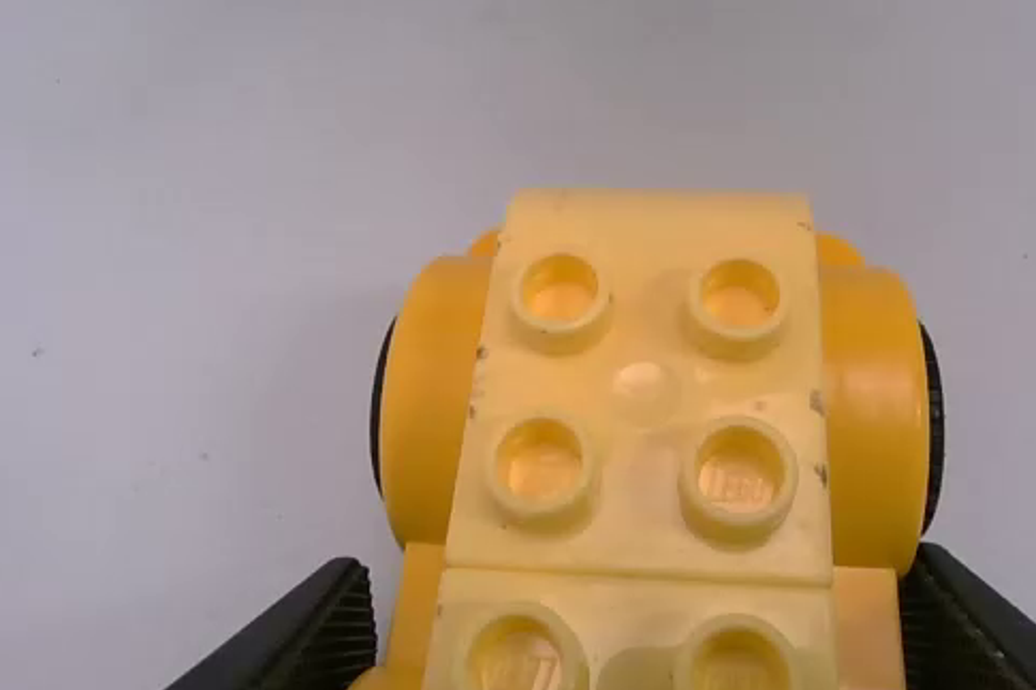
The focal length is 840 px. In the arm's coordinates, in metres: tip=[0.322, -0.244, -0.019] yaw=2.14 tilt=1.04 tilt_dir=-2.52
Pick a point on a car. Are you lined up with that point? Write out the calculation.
Car: at (641, 483)
Where the gripper would land if it went straight down: (631, 601)
Gap right in the image ≈ 0.004 m
Gap up in the image ≈ 0.002 m
Image right, in the arm's axes = (cos(yaw), sin(yaw)) = (cos(2.14), sin(2.14)) = (-0.539, 0.842)
Image up, in the arm's axes = (-sin(yaw), cos(yaw)) = (-0.842, -0.539)
Move = gap right × image right + gap up × image up = 0.004 × (-0.539, 0.842) + 0.002 × (-0.842, -0.539) = (-0.004, 0.002) m
Goal = tip + move = (0.322, -0.244) + (-0.004, 0.002) = (0.318, -0.242) m
Distance to move = √((-0.004)² + 0.002²) = 0.004 m
Lined up (within 0.02 m)? 0.004 < 0.02, so yes
